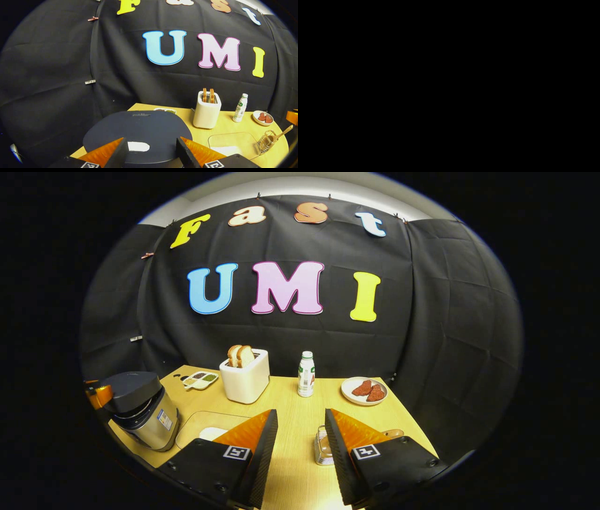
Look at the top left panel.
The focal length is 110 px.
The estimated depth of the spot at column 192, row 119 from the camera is 567mm.
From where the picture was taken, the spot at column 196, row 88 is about 728mm away.
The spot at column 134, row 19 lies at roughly 731mm from the camera.
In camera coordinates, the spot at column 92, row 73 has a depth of 878mm.
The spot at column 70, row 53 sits 645mm from the camera.
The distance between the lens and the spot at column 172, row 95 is 783mm.
